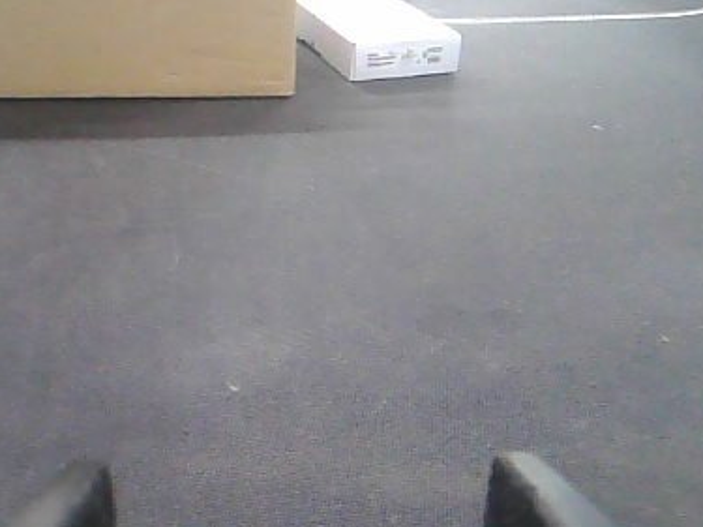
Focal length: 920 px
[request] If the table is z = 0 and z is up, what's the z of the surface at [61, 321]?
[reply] Roughly 0 centimetres
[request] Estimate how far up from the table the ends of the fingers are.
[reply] Roughly 22 centimetres
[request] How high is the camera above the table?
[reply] Roughly 30 centimetres
